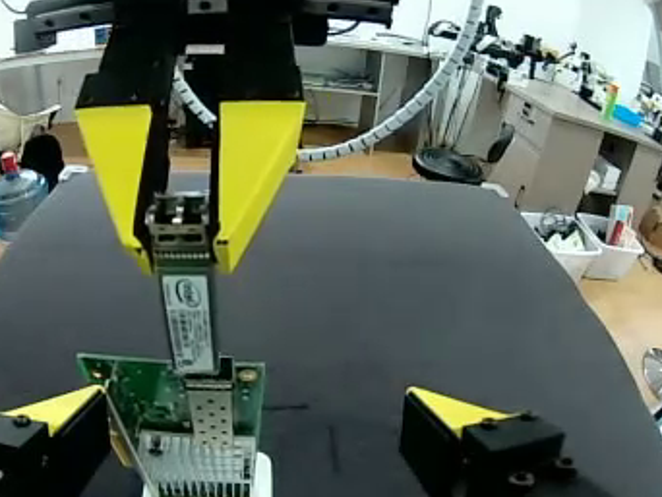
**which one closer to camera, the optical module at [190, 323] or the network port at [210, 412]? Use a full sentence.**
Of the optical module at [190, 323] and the network port at [210, 412], the one in front from the camera's view is the optical module.

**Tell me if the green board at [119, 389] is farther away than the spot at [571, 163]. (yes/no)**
no

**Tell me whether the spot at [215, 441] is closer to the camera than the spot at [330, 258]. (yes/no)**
yes

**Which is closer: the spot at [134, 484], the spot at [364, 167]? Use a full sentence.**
Between the spot at [134, 484] and the spot at [364, 167], the lens is nearest to the spot at [134, 484].

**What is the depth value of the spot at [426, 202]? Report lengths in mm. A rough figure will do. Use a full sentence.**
The distance between the lens and the spot at [426, 202] is 568 mm.

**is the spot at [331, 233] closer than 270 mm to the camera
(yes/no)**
no

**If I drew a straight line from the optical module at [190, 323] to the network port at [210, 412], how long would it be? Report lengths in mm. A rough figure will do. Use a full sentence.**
The estimated distance from the network port at [210, 412] to the optical module at [190, 323] is 46 mm.

